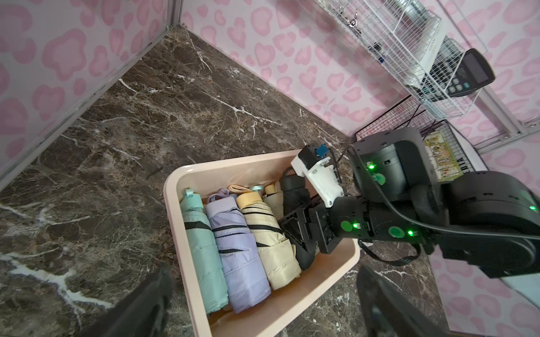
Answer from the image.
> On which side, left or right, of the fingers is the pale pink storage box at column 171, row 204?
Left
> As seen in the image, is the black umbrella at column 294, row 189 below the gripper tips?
No
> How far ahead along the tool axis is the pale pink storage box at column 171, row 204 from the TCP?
0.119 m
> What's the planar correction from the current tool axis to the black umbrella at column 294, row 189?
Right: 0.053 m / down: 0.093 m
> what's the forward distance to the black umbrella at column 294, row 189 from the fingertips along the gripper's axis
0.215 m
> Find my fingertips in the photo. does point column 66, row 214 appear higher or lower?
Higher
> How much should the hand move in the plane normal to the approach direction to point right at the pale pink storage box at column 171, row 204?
Left: 0.109 m / down: 0.049 m
